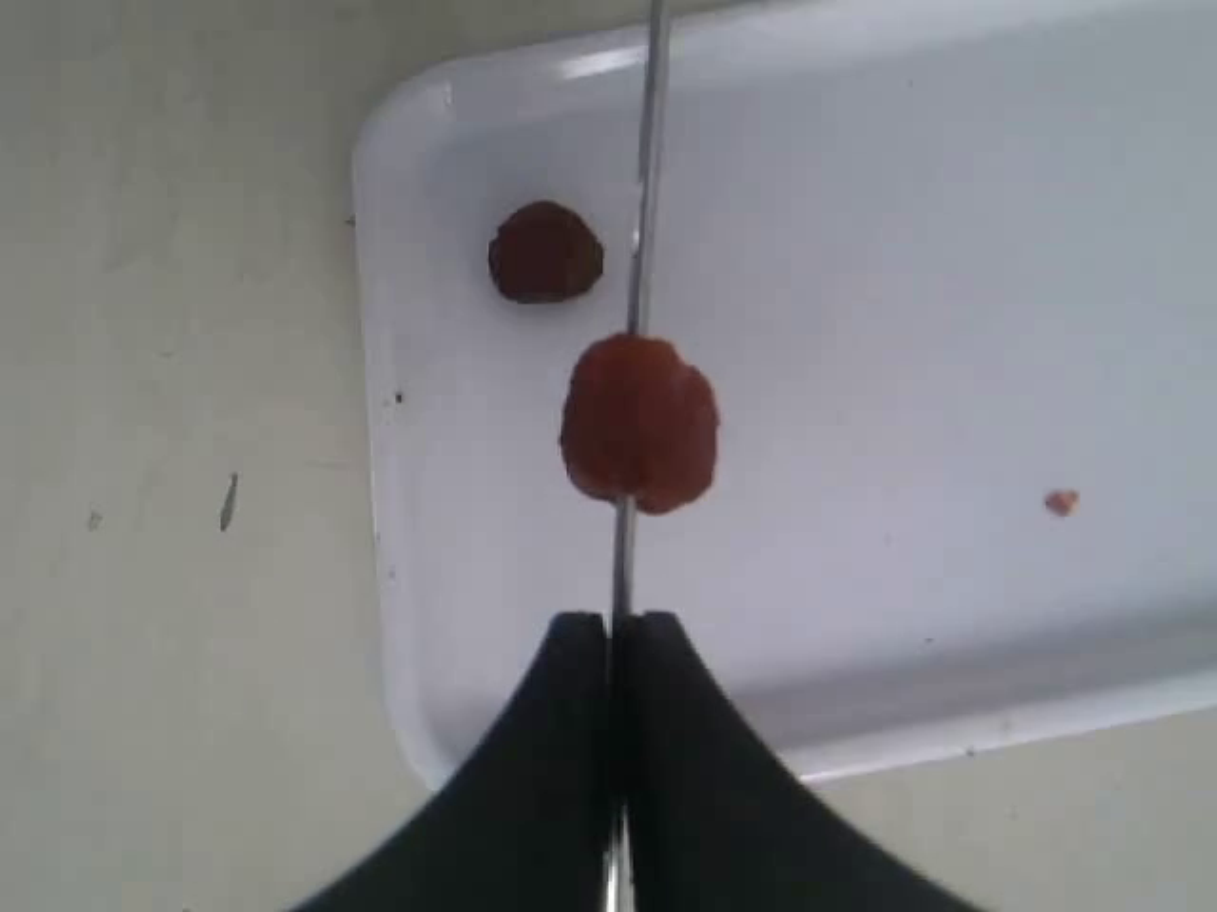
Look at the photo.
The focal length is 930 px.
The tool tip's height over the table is 0.08 metres.
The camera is 0.20 metres above the table.
